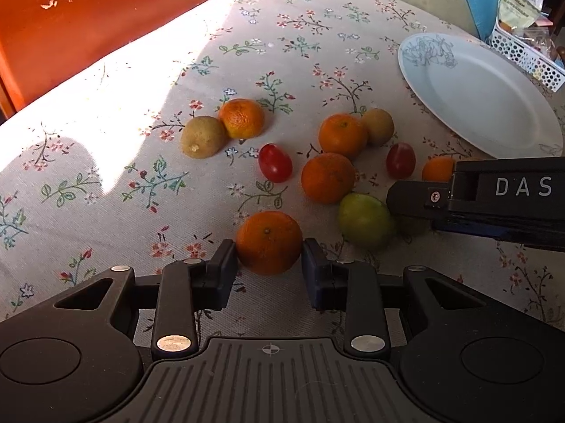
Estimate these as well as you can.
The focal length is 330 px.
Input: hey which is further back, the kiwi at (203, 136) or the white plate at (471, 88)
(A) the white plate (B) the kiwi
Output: A
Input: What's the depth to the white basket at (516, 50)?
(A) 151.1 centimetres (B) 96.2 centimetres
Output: B
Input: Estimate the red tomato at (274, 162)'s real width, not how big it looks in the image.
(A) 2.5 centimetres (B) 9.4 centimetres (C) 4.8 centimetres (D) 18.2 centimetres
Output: A
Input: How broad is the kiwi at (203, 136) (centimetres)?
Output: 3.0 centimetres.
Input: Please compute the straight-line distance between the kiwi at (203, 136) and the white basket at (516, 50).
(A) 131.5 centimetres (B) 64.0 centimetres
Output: A
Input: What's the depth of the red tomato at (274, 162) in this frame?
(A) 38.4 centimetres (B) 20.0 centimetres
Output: B
